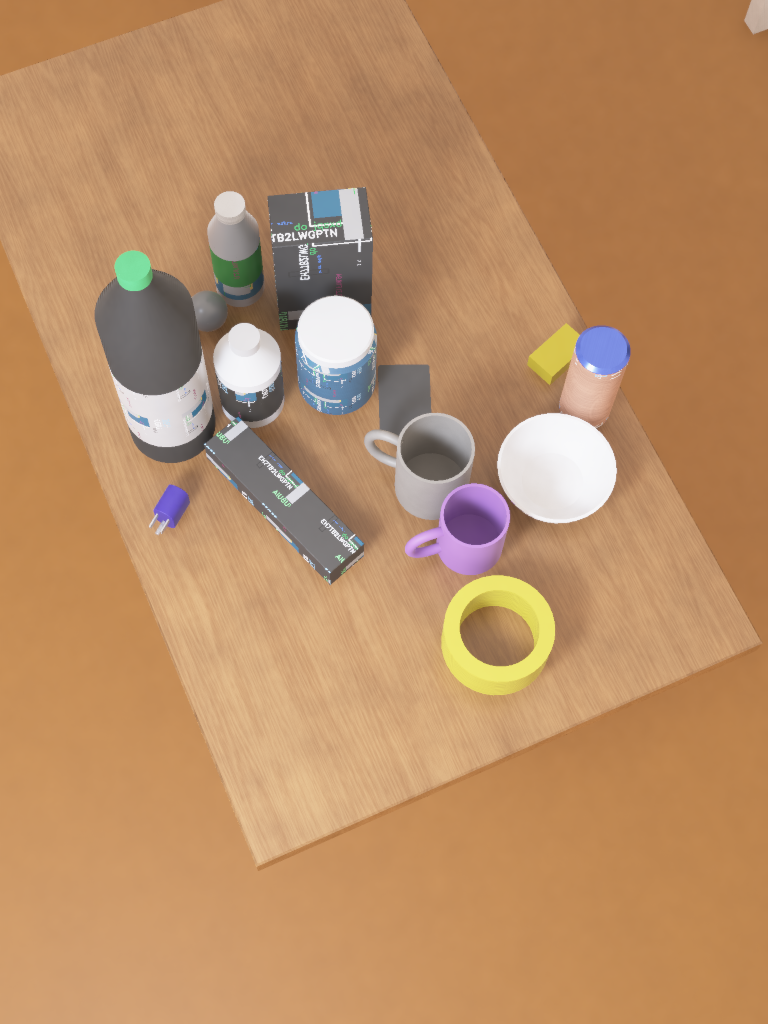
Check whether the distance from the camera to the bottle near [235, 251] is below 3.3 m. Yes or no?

Yes

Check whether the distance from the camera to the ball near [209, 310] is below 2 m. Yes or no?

Yes

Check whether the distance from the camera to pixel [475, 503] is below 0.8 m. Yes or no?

No

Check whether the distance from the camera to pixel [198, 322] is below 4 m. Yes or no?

Yes

